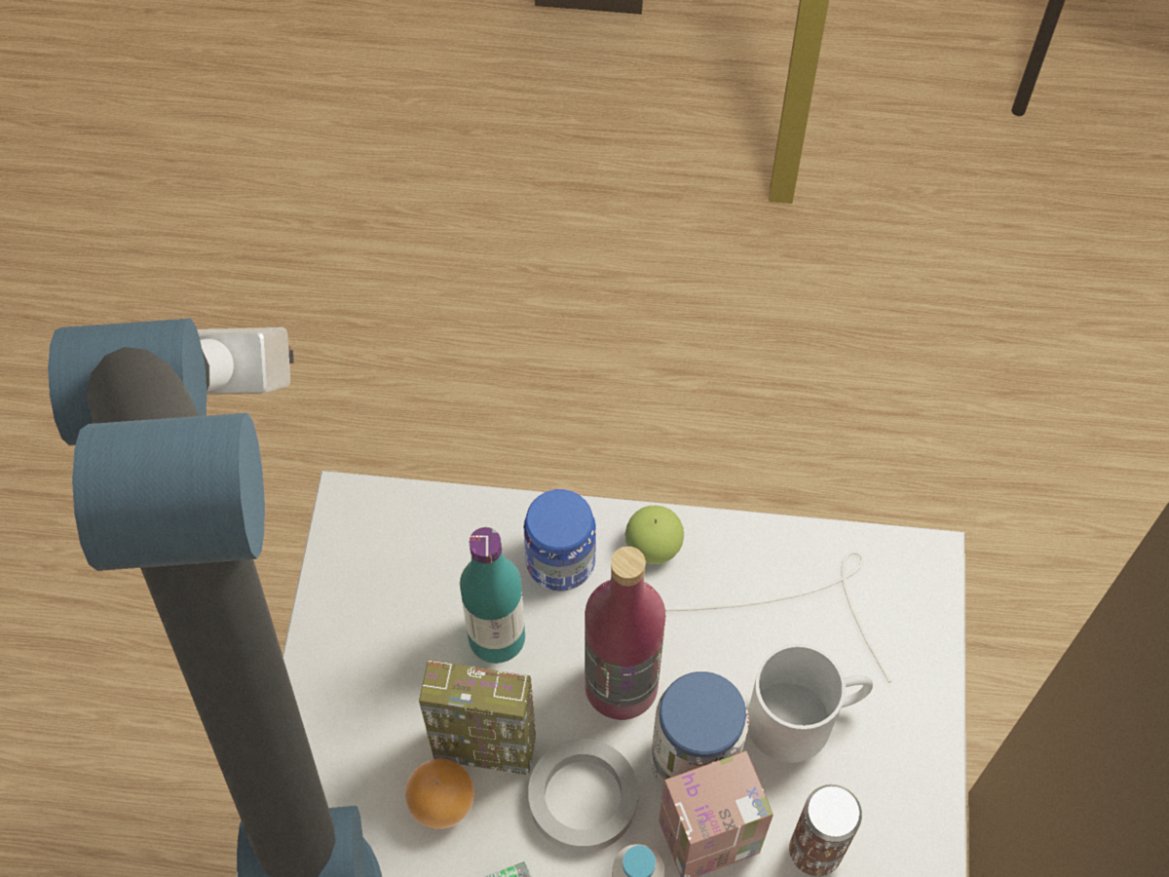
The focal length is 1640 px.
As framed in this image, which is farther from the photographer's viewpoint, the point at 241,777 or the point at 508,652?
the point at 508,652

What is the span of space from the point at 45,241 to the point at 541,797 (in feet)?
6.274

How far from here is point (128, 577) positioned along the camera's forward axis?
2745 mm

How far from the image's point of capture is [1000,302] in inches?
118.58

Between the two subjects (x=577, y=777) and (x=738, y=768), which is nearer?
(x=738, y=768)

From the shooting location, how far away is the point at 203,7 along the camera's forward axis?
3367mm

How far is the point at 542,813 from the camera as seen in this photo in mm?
1595

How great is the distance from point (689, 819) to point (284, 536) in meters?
1.447

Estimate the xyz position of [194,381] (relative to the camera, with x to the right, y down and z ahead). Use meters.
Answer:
(-0.310, -0.045, 1.298)

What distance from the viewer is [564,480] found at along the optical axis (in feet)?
9.295

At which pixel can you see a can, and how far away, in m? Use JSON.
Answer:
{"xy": [825, 829], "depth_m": 1.476}

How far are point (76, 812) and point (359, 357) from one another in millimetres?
920

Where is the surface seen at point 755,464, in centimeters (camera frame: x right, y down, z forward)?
(29.8, 4.5, 284.9)

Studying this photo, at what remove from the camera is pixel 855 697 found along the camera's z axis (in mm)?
1639

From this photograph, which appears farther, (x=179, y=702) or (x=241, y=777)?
(x=179, y=702)

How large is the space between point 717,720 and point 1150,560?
0.536 metres

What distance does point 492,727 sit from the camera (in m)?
1.526

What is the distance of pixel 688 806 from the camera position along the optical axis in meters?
1.485
